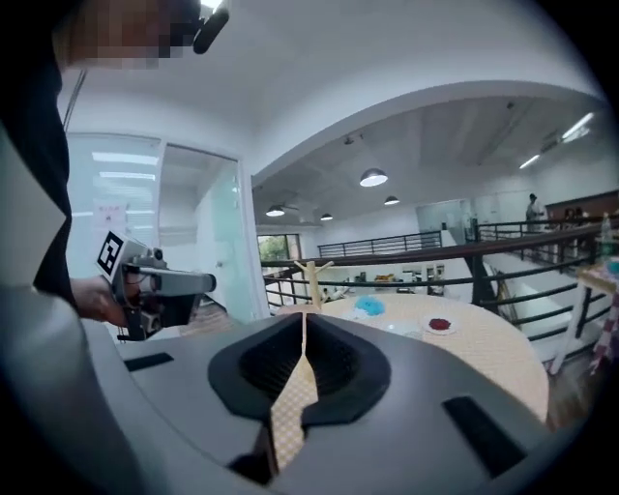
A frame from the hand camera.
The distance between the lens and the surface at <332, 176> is 4790 mm.
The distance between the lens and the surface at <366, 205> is 6016 mm.
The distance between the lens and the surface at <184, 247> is 3253 mm.
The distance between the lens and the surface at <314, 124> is 1190 mm.
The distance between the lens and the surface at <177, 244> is 3112 mm.
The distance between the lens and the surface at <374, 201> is 5772 mm.
